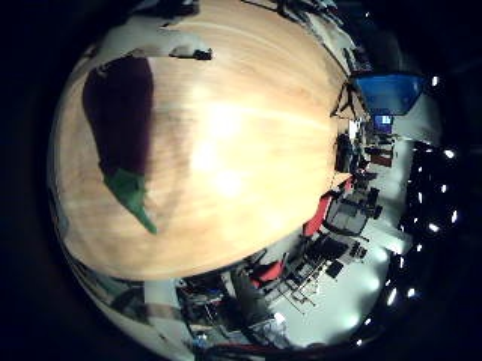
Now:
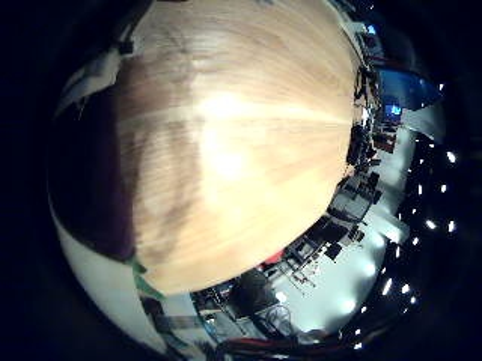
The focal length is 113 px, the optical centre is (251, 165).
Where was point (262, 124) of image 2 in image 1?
[241, 119]
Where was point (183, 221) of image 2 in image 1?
[185, 174]
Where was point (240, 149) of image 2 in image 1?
[227, 131]
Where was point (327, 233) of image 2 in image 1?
[327, 251]
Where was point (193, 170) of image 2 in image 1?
[199, 138]
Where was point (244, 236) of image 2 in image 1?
[229, 207]
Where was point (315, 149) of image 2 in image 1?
[286, 143]
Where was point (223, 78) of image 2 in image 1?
[220, 94]
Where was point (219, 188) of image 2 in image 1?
[212, 154]
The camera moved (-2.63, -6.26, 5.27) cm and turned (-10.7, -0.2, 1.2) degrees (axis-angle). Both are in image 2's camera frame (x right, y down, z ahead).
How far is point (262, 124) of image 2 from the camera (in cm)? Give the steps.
Match in image 1: (241, 119)
Lens distortion: small
Corrected for the turn = (241, 119) rotated by (10.7, 0.2, -1.2) degrees = (239, 92)
Disparity in y = 92 − 124 = -32 px
Pixels from centre = 92 − 165 = -73 px
Depth = (focal length × move down − pixels from centre × move ahead) / disparity = (113 × (-6.26) − (-73) × 5.27) / (-32) = (-707.38 − (-384.71)) / (-32) = -322.67 / (-32) = 10.1 cm
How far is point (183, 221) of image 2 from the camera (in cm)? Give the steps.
Match in image 1: (185, 174)
Lens distortion: too large to triangulate
Depth ≈ 8.6 cm
